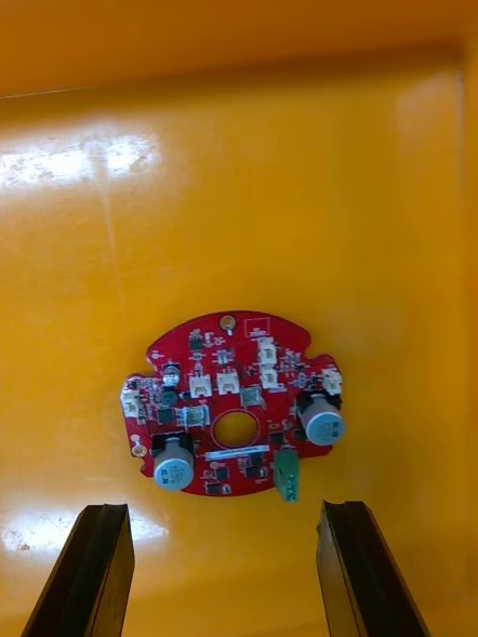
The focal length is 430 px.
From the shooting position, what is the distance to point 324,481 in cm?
20.2

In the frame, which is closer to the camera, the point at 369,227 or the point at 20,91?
the point at 20,91

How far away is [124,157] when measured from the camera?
0.526 ft

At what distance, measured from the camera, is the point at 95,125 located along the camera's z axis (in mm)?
157

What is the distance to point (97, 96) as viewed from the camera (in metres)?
0.155

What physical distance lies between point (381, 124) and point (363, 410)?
122 mm

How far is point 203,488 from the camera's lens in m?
0.192

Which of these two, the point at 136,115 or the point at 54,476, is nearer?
the point at 136,115

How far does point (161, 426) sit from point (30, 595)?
10.9cm

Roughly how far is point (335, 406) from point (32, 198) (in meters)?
0.144

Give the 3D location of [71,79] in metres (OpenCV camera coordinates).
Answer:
(-0.059, -0.085, 0.147)

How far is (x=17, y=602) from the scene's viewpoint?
0.644ft

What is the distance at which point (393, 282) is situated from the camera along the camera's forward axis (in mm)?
185

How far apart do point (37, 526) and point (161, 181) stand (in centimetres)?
16.2

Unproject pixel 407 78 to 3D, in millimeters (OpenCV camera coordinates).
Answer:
(66, -94, 167)

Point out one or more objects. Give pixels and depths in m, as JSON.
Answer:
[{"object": "round red circuit board", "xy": [231, 420], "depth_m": 0.182}]

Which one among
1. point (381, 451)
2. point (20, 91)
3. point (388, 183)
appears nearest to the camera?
point (20, 91)

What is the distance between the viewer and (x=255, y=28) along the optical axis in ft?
0.448
